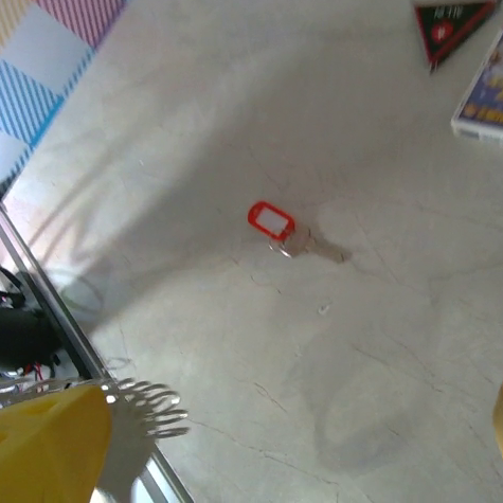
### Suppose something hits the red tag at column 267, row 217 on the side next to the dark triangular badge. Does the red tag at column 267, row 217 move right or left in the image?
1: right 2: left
2

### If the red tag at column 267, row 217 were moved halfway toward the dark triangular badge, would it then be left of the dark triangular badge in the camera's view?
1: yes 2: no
1

